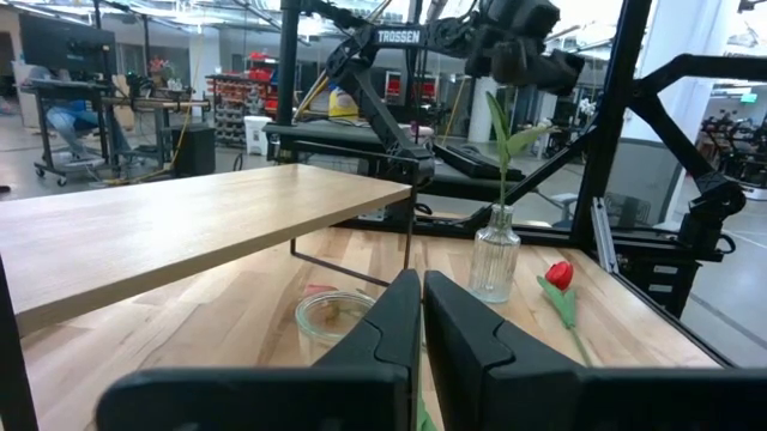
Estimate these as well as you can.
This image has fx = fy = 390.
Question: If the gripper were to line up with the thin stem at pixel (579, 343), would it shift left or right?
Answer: Right, judging by the image.

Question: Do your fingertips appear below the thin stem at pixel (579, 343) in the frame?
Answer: No.

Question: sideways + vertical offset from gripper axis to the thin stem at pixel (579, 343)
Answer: Move the gripper 218 mm to the right and 239 mm down.

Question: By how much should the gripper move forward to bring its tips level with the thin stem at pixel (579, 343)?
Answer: Looks like 285 mm.

